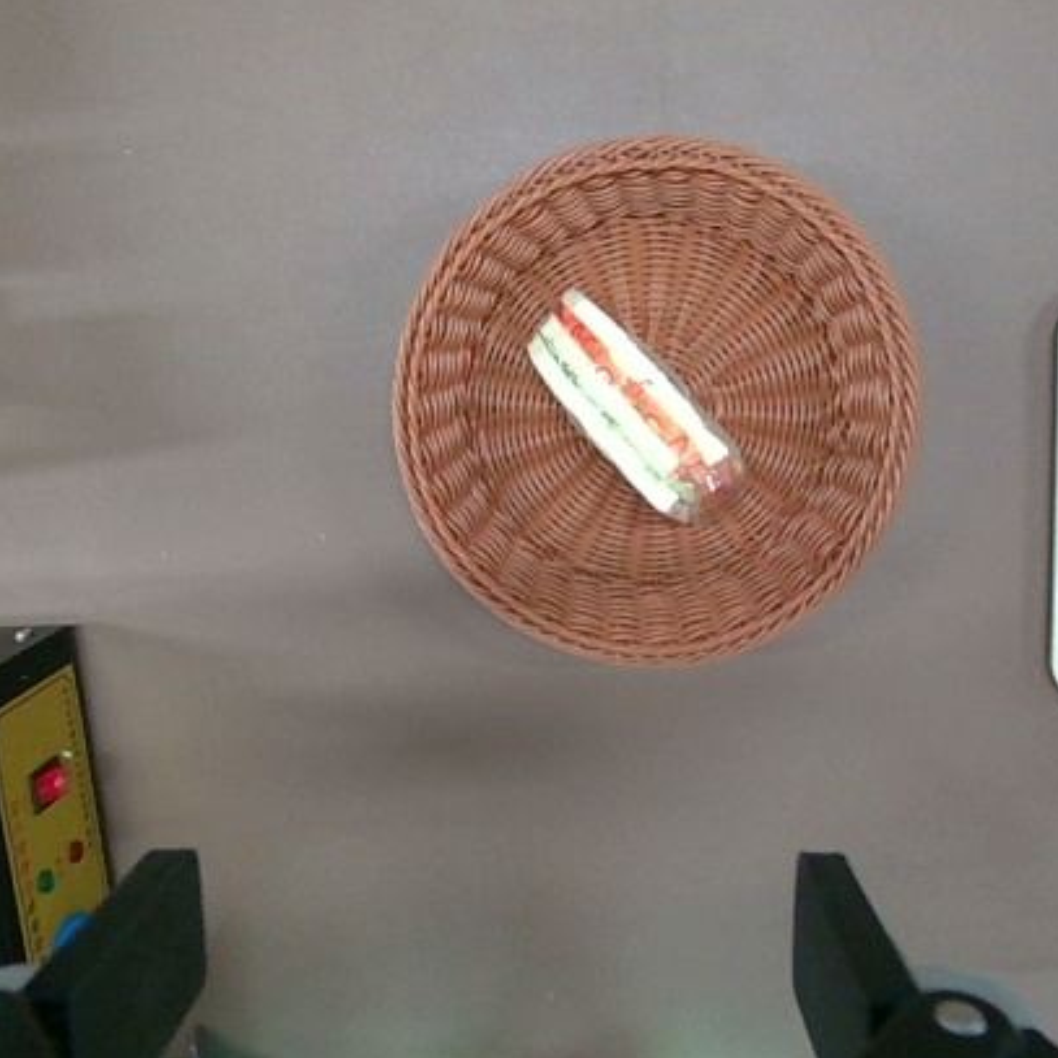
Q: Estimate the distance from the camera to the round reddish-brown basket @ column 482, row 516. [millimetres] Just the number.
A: 608
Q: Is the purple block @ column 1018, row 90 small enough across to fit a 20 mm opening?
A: not found
